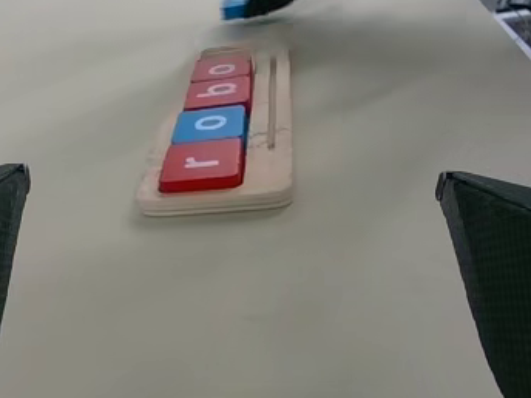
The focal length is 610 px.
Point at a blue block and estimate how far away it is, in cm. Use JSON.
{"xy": [219, 124], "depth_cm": 25.4}
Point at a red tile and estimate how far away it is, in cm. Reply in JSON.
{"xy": [196, 167], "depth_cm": 22.7}
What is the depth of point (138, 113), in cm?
30.8
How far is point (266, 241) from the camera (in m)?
0.200
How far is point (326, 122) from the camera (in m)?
0.265
